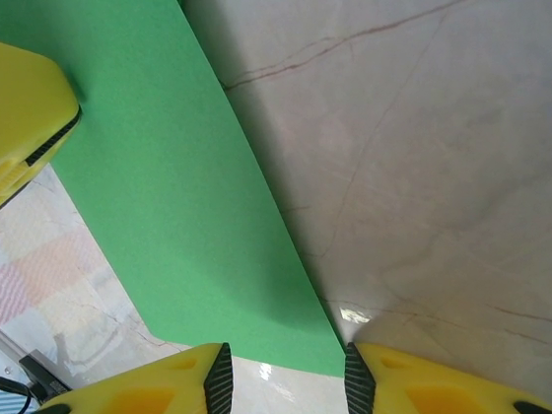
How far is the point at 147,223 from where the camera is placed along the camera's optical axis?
0.402ft

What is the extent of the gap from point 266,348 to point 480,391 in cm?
6.3

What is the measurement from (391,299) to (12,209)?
207mm

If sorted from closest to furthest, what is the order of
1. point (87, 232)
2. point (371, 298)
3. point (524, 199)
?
point (524, 199) → point (371, 298) → point (87, 232)

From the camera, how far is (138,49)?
0.088 meters

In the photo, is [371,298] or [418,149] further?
[371,298]

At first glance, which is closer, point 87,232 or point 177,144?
point 177,144

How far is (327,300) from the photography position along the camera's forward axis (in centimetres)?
8.9

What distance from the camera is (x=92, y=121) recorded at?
11.3 cm

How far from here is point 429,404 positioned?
0.231 feet

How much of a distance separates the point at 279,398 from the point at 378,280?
70 millimetres

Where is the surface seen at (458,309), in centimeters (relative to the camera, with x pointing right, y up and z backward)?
(3.3, -1.8, -6.9)

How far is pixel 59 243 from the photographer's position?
0.184 meters

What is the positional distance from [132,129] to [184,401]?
7.0 centimetres

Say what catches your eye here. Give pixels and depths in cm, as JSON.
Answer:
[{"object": "sheet", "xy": [169, 175], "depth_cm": 10.3}, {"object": "tabletop", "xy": [445, 175], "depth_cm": 6.0}]

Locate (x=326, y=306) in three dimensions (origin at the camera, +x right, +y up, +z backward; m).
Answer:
(0.012, -0.023, -0.090)

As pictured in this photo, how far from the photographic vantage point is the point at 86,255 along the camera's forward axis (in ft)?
0.555

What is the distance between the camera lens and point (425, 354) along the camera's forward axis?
0.078 meters
